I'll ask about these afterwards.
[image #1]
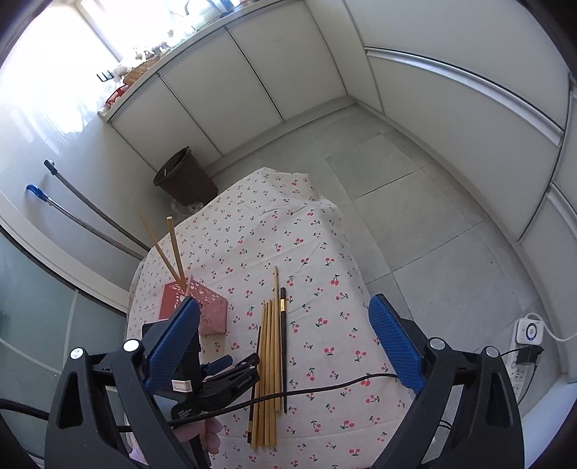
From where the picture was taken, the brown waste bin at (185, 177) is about 38.5 in away.
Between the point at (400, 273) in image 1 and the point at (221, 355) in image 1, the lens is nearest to the point at (221, 355) in image 1.
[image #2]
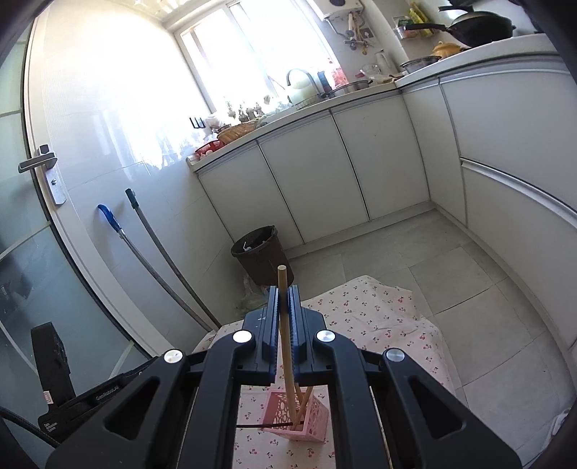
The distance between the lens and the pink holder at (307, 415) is 9.4 in.
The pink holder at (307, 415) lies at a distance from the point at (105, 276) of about 21.3 in.
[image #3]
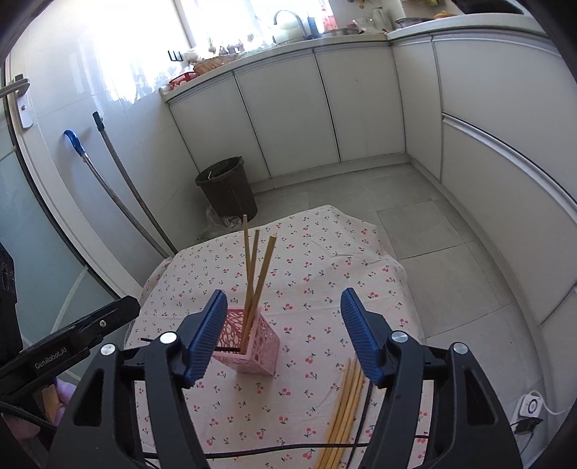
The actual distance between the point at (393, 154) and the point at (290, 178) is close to 24.8 in.
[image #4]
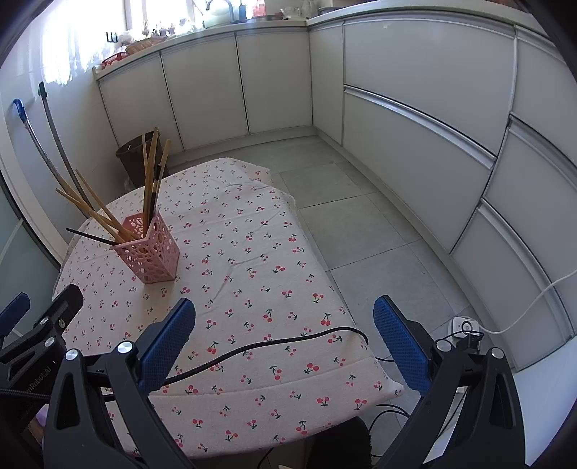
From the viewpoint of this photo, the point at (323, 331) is 10.5 in away.
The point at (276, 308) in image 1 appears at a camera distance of 13.5 in.
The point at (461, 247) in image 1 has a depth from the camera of 18.7 in.
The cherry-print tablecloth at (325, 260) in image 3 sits 17.2 in from the camera.
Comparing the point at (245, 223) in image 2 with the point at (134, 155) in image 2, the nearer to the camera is the point at (134, 155) in image 2.
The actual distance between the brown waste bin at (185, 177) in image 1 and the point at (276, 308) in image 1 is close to 34.9 in.
